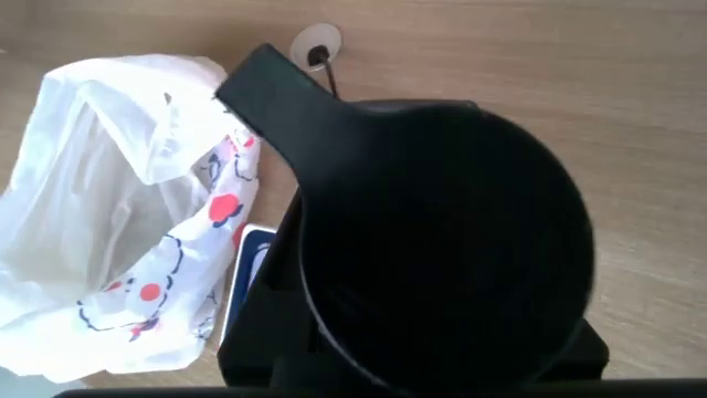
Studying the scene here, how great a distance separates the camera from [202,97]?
33.5cm

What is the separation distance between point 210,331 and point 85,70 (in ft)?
0.947

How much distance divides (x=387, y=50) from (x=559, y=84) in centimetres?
15.6

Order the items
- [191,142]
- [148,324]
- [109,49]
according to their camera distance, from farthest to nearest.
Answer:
[109,49] > [191,142] > [148,324]

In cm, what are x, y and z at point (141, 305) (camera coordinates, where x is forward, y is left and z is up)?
(26.9, 15.8, -8.0)

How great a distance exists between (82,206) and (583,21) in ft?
1.662

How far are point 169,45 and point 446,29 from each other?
1.149 feet

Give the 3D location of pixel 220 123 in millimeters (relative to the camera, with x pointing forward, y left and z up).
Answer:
(328, 120, 69)

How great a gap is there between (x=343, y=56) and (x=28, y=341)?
14.12 inches

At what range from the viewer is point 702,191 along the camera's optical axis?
0.231 m

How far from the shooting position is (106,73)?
36.0cm

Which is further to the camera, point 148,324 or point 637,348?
point 148,324

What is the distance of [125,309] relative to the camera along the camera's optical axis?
0.878 ft

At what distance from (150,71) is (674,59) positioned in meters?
0.442

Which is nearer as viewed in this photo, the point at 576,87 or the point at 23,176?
the point at 576,87

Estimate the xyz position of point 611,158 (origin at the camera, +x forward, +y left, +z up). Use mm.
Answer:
(255, -184, 29)

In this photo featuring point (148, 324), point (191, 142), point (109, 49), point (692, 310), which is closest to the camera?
point (692, 310)

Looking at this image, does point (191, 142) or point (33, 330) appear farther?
point (191, 142)

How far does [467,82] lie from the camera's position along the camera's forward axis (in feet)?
1.018

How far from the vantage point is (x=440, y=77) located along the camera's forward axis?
1.051 ft

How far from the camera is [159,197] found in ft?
1.233

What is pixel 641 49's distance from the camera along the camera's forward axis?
27.1 centimetres

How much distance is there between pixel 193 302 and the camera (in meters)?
0.280
